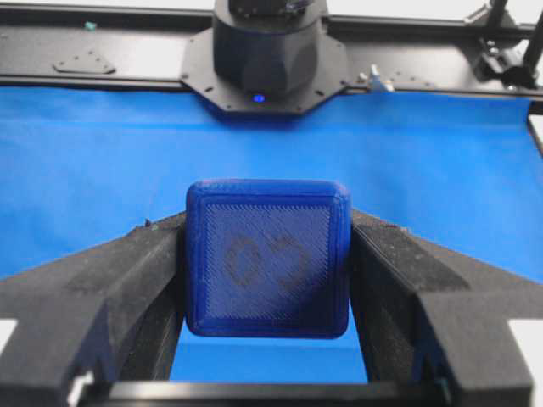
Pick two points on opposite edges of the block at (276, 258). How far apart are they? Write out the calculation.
Actual span ≈ 3.9 cm
Edges: (186, 257), (347, 260)
Span in pixels = √((347 − 186)² + (260 − 257)²) = 161 px
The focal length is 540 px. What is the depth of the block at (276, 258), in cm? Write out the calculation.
Depth = focal length × actual span ÷ span in pixels = 540 × 3.9 ÷ 161 = 13.1 cm
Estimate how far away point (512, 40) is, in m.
0.760
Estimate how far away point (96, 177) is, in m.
0.549
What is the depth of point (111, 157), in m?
0.569
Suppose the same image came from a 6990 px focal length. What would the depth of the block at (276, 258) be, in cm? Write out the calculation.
Depth = focal length × actual span ÷ span in pixels = 6990 × 3.9 ÷ 161 = 169.3 cm
